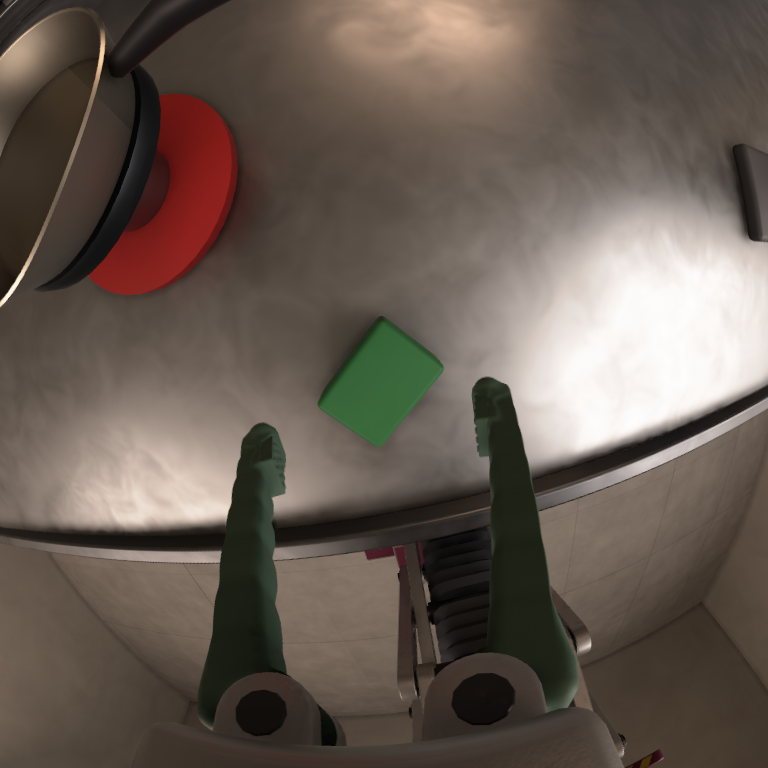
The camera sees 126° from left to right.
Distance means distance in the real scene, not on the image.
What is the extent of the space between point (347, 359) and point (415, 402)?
5.5 centimetres

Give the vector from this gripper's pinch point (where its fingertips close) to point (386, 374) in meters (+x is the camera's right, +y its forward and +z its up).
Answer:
(0.006, 0.055, 0.026)

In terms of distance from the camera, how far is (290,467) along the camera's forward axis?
282mm

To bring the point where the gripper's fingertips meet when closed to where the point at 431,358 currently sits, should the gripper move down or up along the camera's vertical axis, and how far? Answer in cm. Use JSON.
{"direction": "up", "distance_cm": 3.6}

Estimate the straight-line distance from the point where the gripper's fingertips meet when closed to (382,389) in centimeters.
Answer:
6.0

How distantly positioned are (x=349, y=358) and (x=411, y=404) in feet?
0.170

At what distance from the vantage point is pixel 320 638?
1.476 meters

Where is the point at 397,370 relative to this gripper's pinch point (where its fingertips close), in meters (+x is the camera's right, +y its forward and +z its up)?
(0.013, 0.055, 0.028)

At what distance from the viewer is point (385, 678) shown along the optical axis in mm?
1641

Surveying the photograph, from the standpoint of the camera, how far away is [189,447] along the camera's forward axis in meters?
0.275

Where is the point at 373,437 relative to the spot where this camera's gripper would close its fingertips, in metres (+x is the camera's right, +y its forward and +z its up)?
(-0.003, 0.068, -0.018)

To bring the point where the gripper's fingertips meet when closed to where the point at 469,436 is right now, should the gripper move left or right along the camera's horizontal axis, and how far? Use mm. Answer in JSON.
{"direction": "right", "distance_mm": 74}

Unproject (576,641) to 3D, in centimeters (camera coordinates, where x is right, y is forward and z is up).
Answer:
(24.9, 31.6, -33.3)

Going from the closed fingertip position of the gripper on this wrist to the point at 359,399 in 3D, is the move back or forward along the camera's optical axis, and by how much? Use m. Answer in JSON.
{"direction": "forward", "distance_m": 0.060}

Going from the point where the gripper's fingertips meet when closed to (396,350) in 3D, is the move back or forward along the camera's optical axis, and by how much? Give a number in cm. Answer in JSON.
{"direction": "forward", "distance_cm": 5.1}

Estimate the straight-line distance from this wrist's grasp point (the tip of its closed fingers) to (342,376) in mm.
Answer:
64

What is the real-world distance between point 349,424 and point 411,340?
71mm

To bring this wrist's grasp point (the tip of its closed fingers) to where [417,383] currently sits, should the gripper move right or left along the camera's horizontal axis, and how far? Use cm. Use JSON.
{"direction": "right", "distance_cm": 2.6}

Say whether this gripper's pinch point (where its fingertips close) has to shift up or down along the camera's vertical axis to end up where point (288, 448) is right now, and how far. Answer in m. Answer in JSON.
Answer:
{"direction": "down", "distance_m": 0.034}

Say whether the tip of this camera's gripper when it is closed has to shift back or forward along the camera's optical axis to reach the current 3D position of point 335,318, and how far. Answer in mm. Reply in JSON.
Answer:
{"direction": "forward", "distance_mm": 75}
